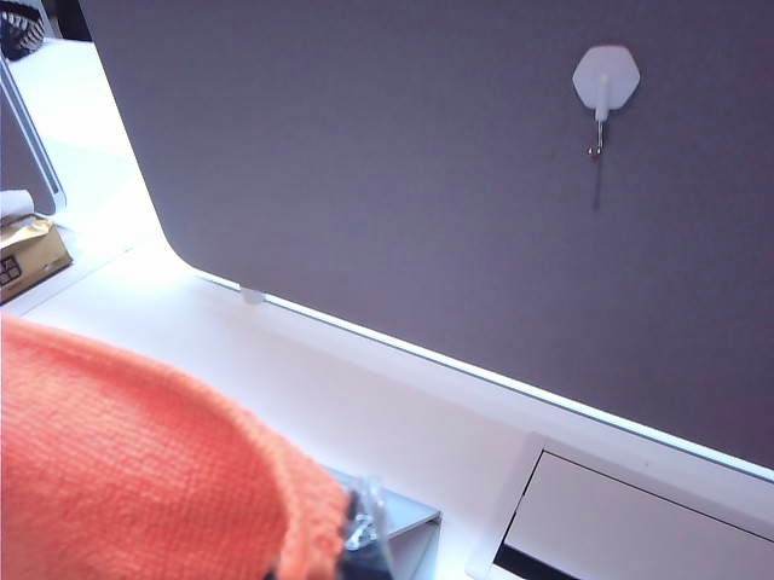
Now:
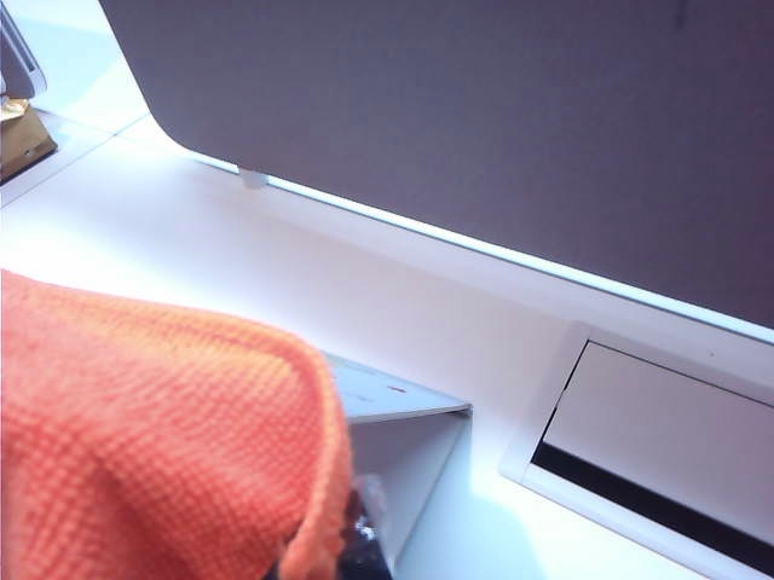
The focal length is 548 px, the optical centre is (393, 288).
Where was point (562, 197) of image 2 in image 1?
[517, 327]
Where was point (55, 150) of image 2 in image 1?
[70, 264]
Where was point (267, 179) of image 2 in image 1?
[264, 296]
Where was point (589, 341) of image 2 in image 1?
[544, 451]
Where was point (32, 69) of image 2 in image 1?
[56, 190]
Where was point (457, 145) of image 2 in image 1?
[430, 281]
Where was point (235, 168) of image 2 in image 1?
[237, 286]
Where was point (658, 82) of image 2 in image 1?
[583, 248]
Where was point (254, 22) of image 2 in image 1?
[266, 178]
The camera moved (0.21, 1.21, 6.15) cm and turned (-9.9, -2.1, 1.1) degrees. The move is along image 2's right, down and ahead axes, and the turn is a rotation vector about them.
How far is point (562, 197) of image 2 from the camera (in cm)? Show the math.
In image 1: (517, 327)
Lens distortion: small
With the camera's turn undone = (517, 327) rotated by (9.9, 2.1, -1.1) degrees = (539, 229)
Shift in y = 229 - 197 = 32 px
Pixels from centre = 229 - 288 = -59 px
Depth = (focal length * move down - pixels from centre * move ahead) / shift = (548 * 1.21 - (-59) * 6.15) / 32 = (663.08 - (-362.85)) / 32 = 1025.93 / 32 = 32.1 cm
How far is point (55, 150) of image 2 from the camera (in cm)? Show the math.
In image 1: (70, 264)
Lens distortion: small
With the camera's turn undone = (70, 264) rotated by (9.9, 2.1, -1.1) degrees = (89, 175)
Shift in x = 89 - 55 = 34 px
Pixels from centre = 89 - 393 = -304 px
Depth = (focal length * move right - pixels from centre * move ahead) / shift = (548 * 0.21 - (-304) * 6.15) / 34 = (115.08 - (-1869.6)) / 34 = 1984.68 / 34 = 58.4 cm
